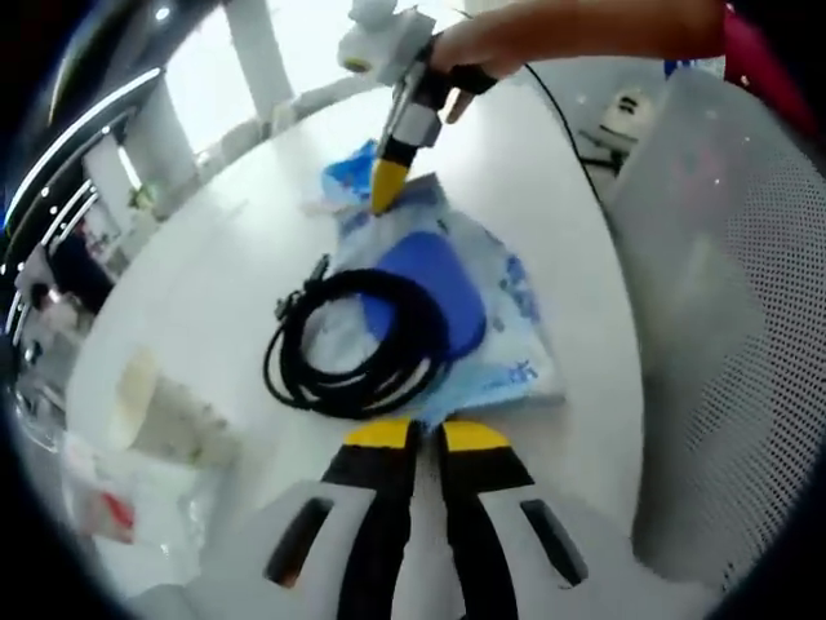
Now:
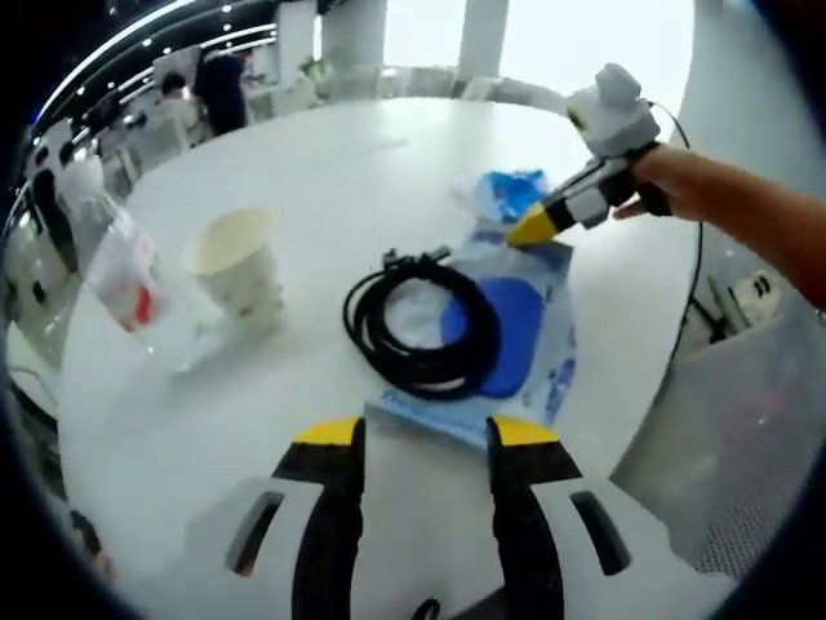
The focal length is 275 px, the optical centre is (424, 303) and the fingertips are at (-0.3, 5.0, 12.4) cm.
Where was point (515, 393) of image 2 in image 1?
[485, 329]
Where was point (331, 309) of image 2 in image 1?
[261, 394]
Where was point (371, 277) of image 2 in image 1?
[274, 339]
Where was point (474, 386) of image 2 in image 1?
[442, 358]
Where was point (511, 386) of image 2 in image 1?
[477, 327]
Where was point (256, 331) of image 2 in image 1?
[223, 465]
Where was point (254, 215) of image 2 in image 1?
[138, 357]
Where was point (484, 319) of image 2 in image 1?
[404, 292]
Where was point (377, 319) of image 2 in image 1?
[307, 371]
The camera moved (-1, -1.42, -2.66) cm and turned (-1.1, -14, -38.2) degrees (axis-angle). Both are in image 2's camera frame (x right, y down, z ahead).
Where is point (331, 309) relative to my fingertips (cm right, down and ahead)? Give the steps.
In image 1: (261, 394)
Lens distortion: too large to triangulate
Estimated depth: about 21.3 cm
Right of the camera: about -7.5 cm
Down from the camera: about 0.5 cm
Offset = (right, down, depth) - fingertips = (-7.5, 0.5, 21.3) - (-0.3, 5.0, 12.4) = (-7.2, -4.5, 8.9) cm
Is that point where the fingertips would close? no
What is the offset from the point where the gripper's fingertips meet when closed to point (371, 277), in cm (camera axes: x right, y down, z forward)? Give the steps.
In image 1: (274, 339)
Lens distortion: too large to triangulate
Estimated depth: about 23.3 cm
Right of the camera = (x - centre x) * depth / focal length = (371 - 424) * 23.3 / 275 = -4.5 cm
Down from the camera = (y - centre y) * depth / focal length = (277 - 303) * 23.3 / 275 = -2.2 cm
Offset = (right, down, depth) - fingertips = (-4.5, -2.2, 23.3) - (-0.3, 5.0, 12.4) = (-4.2, -7.2, 10.9) cm
Is that point where the fingertips would close? no
